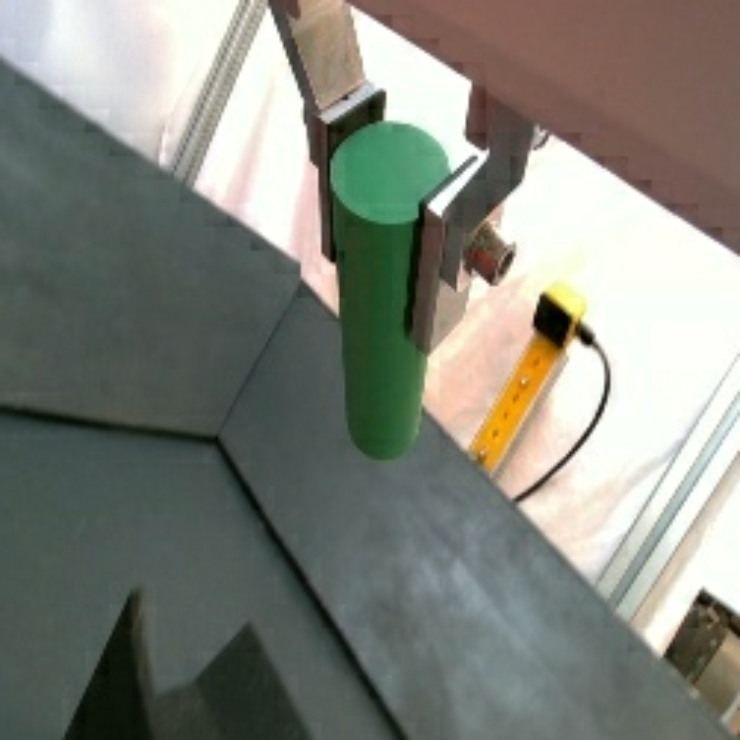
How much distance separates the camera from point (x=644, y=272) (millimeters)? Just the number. 537
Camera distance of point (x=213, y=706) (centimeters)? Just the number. 27.1
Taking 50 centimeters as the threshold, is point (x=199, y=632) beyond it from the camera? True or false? False.
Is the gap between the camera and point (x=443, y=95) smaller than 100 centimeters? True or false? True.
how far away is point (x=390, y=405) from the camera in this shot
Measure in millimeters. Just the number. 164
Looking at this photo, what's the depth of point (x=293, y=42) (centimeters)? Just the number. 11.5
